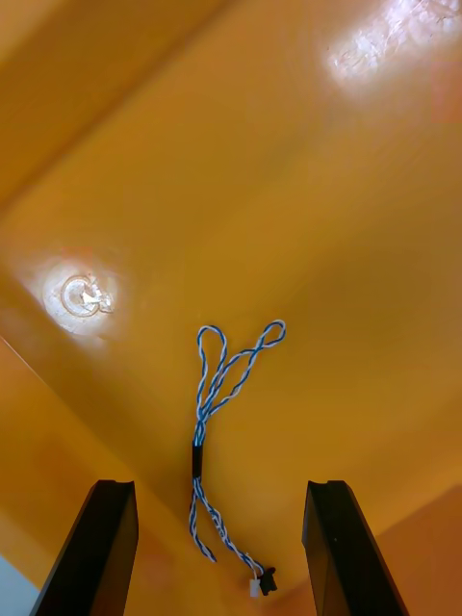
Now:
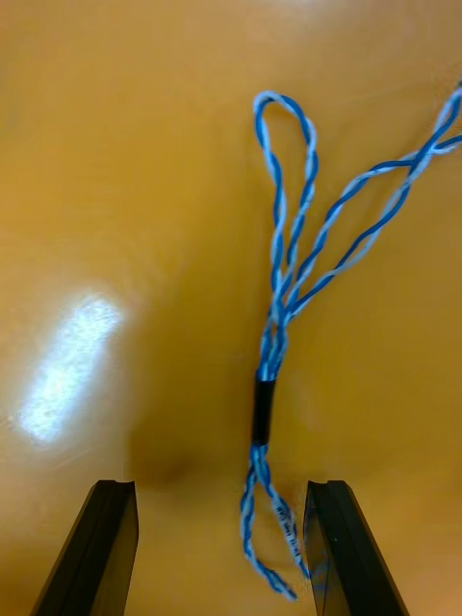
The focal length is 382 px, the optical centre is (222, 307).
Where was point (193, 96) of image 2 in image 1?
[361, 197]
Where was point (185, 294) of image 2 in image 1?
[318, 283]
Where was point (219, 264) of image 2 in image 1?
[341, 275]
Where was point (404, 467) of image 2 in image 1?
[387, 414]
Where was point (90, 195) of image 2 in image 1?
[296, 221]
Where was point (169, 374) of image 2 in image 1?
[292, 322]
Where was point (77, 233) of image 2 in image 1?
[281, 235]
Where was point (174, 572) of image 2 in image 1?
[238, 442]
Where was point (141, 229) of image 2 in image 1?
[312, 245]
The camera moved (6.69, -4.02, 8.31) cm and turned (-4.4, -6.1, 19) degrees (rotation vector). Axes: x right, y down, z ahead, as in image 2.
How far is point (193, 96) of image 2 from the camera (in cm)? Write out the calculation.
Match in image 1: (361, 197)
Lens distortion: small
Corrected for the turn = (361, 197) rotated by (4.4, 6.1, -19) degrees = (361, 110)
Disparity in x = 361 - 193 = 168 px
Pixels from centre = 361 - 222 = 139 px
Depth = (focal length * move right - pixels from centre * move ahead) / disparity = (382 * 6.69 - 139 * 8.31) / 168 = (2555.58 - 1155.09) / 168 = 1400.49 / 168 = 8.3 cm
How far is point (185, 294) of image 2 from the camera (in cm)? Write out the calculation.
Match in image 1: (318, 283)
Lens distortion: small
Corrected for the turn = (318, 283) rotated by (4.4, 6.1, -19) degrees = (344, 214)
Disparity in x = 344 - 185 = 159 px
Pixels from centre = 344 - 222 = 122 px
Depth = (focal length * move right - pixels from centre * move ahead) / disparity = (382 * 6.69 - 122 * 8.31) / 159 = (2555.58 - 1013.82) / 159 = 1541.76 / 159 = 9.7 cm
